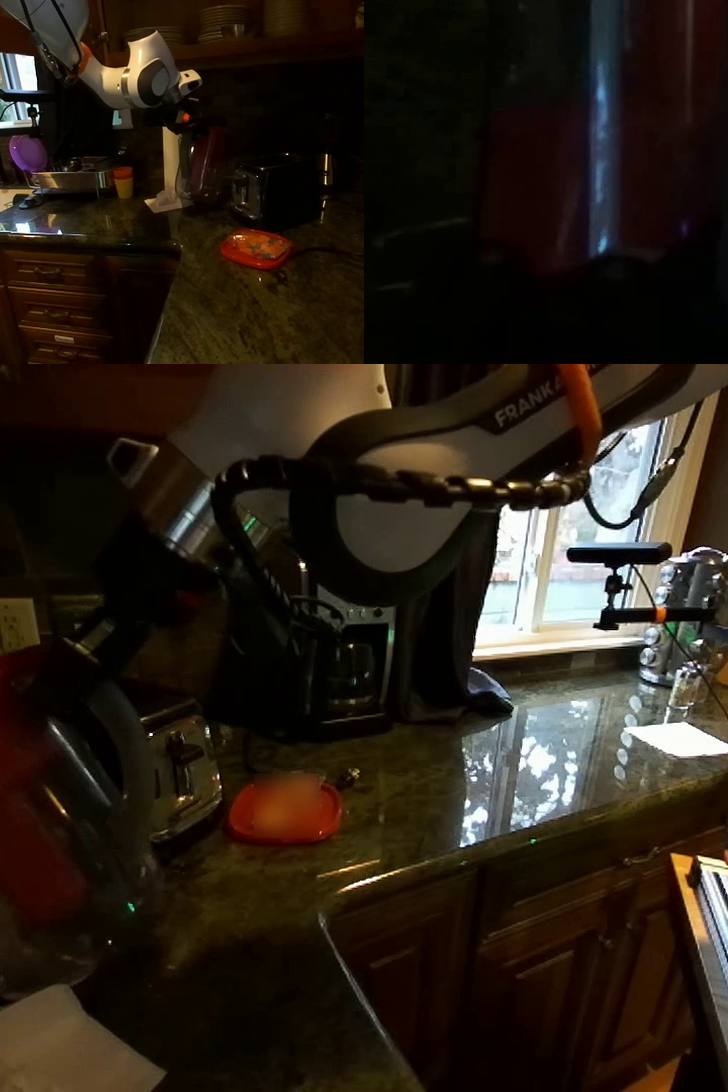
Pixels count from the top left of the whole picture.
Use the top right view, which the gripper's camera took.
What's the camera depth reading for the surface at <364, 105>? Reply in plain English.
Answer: The z-distance from the camera to the surface at <364, 105> is 57.6 cm.
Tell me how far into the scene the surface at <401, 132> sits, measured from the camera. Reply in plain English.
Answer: The surface at <401, 132> lies at roughly 60.3 cm from the camera.
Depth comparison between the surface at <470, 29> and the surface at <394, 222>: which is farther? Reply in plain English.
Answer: Between the surface at <470, 29> and the surface at <394, 222>, the greater distance from the camera belongs to the surface at <394, 222>.
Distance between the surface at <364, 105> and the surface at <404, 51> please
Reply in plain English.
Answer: The vector from the surface at <364, 105> to the surface at <404, 51> has a length of 6.8 cm.
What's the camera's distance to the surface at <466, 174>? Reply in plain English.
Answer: The surface at <466, 174> sits 65.0 cm from the camera.
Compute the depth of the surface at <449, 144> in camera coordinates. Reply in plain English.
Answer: The surface at <449, 144> has a depth from the camera of 61.5 cm.
